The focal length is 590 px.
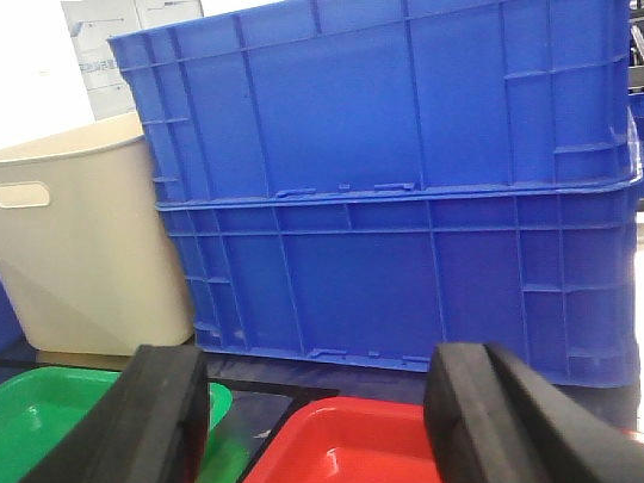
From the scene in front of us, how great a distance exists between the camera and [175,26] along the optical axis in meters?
0.492

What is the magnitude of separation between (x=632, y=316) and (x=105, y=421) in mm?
450

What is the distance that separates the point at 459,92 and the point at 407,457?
0.262m

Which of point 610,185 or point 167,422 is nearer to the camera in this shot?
point 167,422

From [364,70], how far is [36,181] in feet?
1.127

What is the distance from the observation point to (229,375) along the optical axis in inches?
22.63

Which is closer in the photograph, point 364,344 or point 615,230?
point 615,230

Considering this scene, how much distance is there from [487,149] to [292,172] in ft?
0.534

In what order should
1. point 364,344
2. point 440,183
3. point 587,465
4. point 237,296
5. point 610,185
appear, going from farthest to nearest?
point 237,296
point 364,344
point 440,183
point 610,185
point 587,465

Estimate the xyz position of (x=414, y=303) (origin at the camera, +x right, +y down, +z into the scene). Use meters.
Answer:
(0.078, 0.053, 0.499)

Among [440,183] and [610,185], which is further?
[440,183]

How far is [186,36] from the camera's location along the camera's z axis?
490mm

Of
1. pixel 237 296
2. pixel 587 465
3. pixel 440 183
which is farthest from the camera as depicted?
pixel 237 296

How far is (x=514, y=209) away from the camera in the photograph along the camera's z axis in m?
0.430

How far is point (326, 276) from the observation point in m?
0.525

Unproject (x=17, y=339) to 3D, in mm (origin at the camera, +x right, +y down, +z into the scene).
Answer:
(-381, 122, 738)

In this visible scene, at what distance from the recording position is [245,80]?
48.2cm

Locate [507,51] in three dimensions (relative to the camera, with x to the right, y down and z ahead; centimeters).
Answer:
(12.5, -12.9, 39.8)

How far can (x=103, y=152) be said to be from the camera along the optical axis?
0.547m

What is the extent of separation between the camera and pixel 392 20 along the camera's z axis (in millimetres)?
420

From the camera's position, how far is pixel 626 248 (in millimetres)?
422

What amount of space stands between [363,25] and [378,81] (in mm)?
42

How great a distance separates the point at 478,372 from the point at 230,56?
432mm
